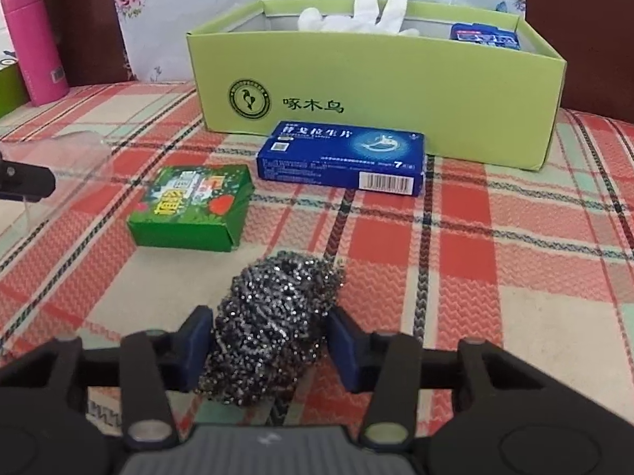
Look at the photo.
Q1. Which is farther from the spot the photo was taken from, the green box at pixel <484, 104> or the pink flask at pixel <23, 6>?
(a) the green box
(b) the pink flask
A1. b

